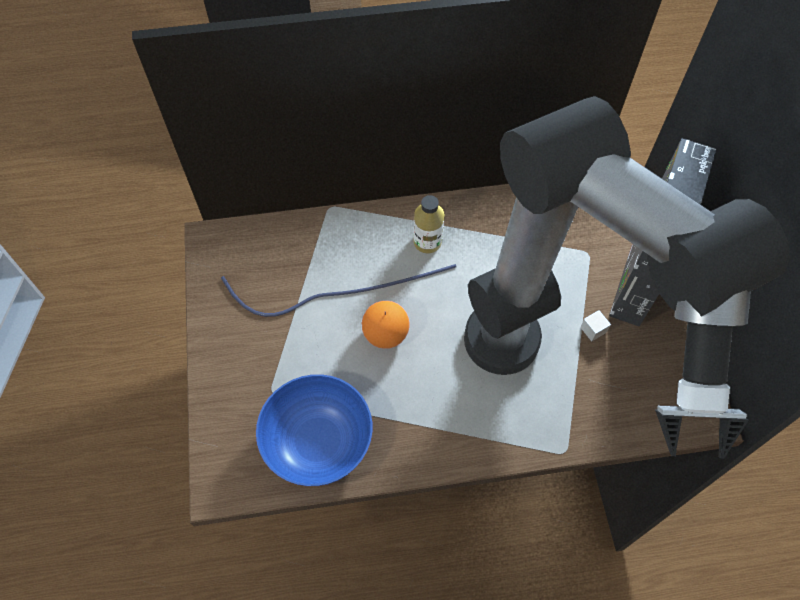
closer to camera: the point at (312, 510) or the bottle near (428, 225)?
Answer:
The bottle near (428, 225), by the look of it.
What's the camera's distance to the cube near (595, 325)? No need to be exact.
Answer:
I'd say 1.3 m.
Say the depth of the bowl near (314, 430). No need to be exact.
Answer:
Roughly 1.3 m from the viewpoint.
